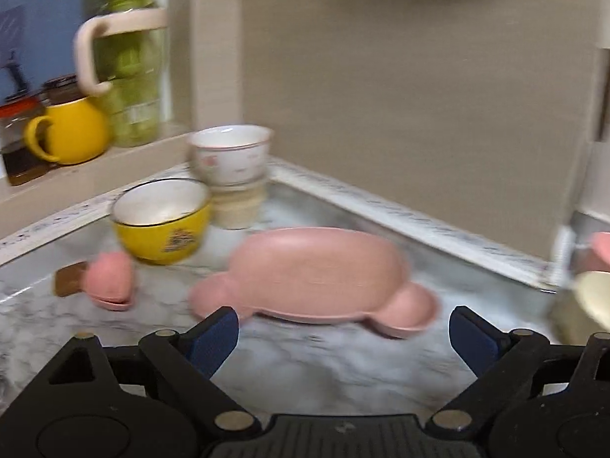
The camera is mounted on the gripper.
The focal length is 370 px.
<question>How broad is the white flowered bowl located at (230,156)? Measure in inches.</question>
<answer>4.0in</answer>
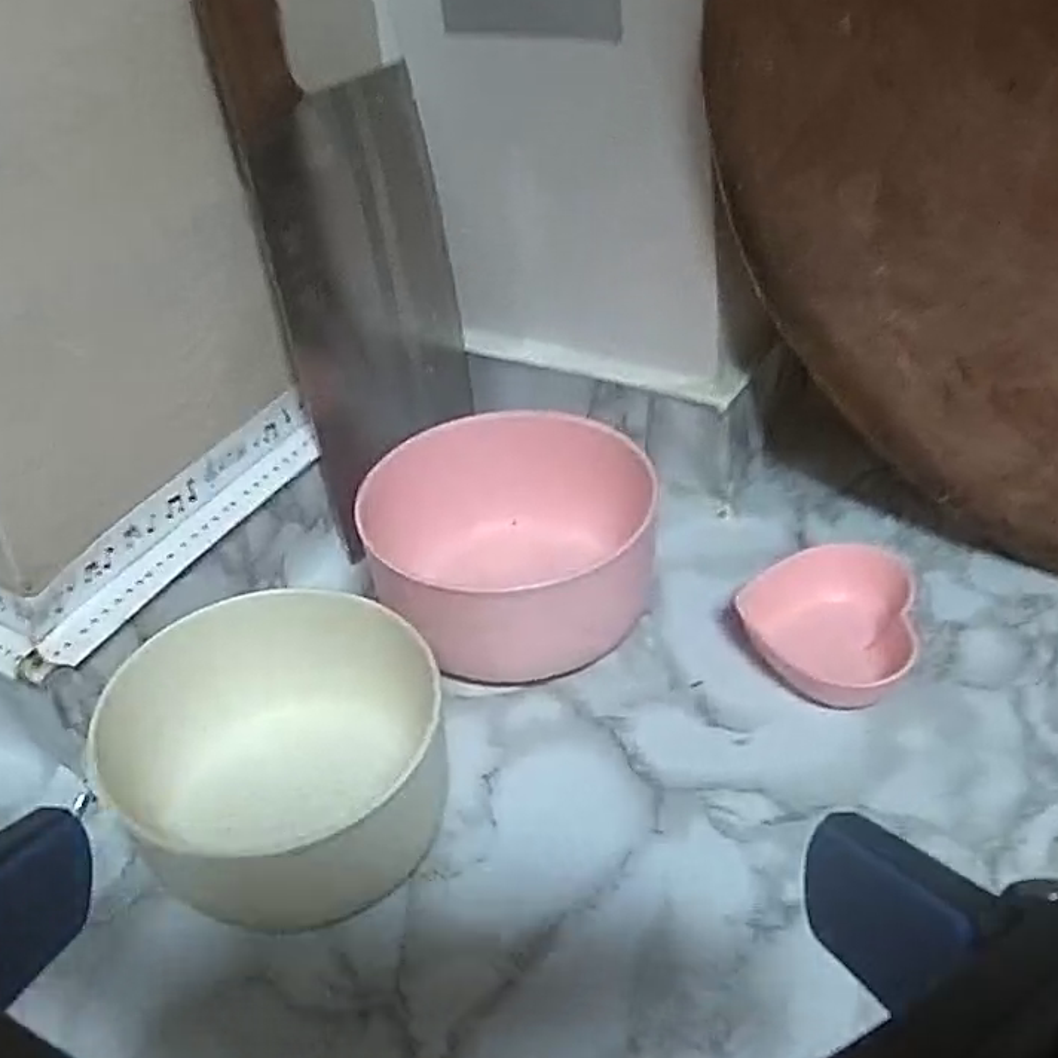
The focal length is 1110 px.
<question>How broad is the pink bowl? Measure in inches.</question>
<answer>4.4in</answer>
